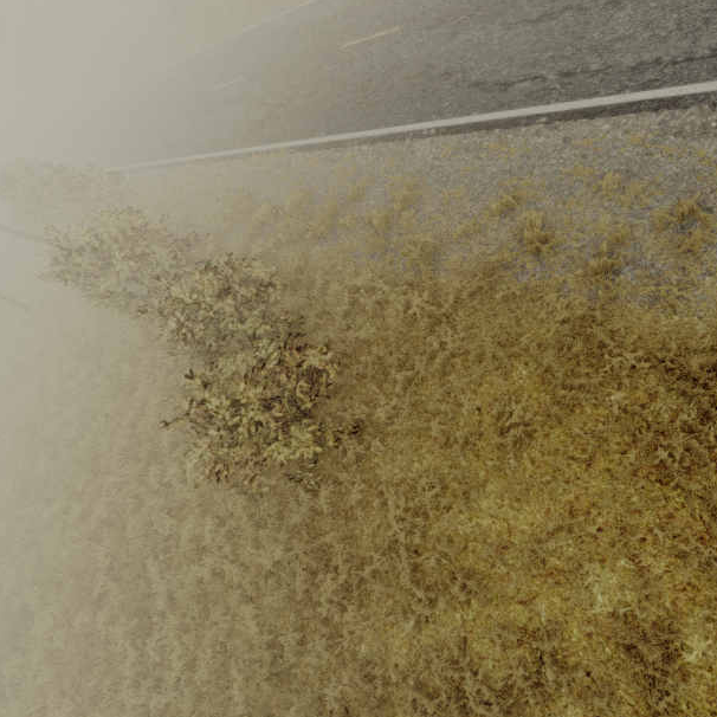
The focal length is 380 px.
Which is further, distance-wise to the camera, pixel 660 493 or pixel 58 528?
pixel 58 528

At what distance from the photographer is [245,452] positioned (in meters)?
6.16

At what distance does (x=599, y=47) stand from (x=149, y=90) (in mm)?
23806

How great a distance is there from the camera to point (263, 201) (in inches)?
461

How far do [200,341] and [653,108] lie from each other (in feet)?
30.1

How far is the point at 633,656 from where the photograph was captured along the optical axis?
4.34 m

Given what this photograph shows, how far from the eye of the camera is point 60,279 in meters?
9.61

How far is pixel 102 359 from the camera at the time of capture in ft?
42.8

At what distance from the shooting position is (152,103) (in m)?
20.4

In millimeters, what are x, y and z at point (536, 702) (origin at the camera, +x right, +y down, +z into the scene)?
(2217, 4267, 4689)

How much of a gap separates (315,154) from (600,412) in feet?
32.9

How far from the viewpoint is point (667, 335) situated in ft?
17.3

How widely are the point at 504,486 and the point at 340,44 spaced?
13968 mm

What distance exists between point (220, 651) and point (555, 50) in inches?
532

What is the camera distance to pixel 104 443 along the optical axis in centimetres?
1110

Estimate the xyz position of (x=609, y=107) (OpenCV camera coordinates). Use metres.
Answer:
(4.49, -4.49, 6.64)

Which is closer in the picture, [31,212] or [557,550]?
[557,550]

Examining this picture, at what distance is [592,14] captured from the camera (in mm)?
7383

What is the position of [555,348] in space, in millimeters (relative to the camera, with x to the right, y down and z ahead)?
(2922, -151, 5548)

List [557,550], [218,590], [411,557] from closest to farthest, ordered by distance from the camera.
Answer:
[557,550] < [411,557] < [218,590]

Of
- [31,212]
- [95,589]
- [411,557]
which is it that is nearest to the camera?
[411,557]

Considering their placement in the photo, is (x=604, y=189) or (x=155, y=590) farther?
(x=155, y=590)

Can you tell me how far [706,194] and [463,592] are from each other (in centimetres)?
680
